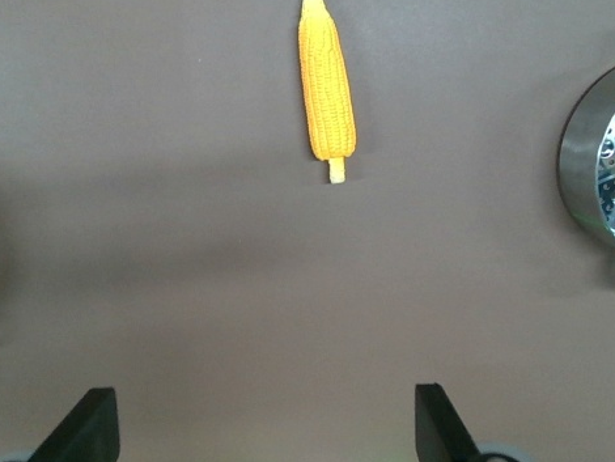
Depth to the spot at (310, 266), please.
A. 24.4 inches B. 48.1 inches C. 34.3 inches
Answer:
A.
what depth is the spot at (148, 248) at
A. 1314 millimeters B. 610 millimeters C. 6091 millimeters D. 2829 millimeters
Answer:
B.
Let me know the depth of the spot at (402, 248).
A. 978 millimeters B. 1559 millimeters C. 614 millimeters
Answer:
C.
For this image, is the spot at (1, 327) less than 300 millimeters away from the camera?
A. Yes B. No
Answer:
B.
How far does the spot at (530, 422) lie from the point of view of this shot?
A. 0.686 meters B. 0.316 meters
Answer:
A.
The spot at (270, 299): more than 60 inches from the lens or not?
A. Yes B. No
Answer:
B.
